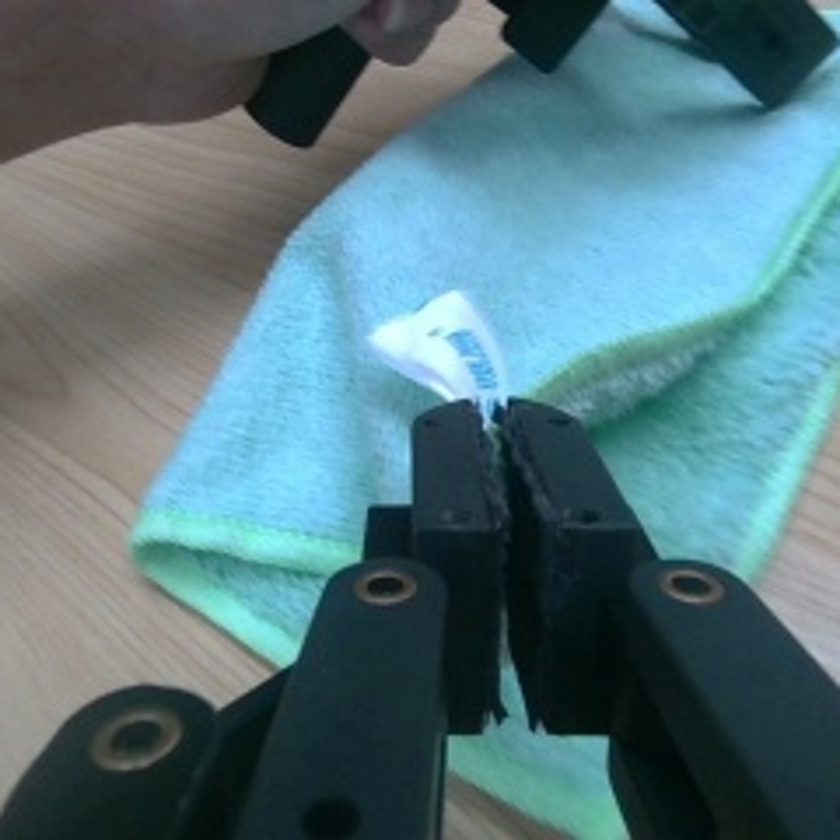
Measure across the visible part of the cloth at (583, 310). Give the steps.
True size ≈ 12.7 cm
Endpoints: (342, 189), (823, 431)
Size in the image = √((823 - 342)² + (431 - 189)²) = 538 px
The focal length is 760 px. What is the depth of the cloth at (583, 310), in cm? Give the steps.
Distance from the camera = focal length × true size / size in the image = 760 × 12.7 / 538 = 17.9 cm
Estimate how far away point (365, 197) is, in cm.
19.4
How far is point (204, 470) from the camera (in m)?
0.159
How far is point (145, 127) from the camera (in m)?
0.293
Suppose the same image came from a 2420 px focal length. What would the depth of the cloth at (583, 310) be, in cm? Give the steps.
Distance from the camera = focal length × true size / size in the image = 2420 × 12.7 / 538 = 57.1 cm
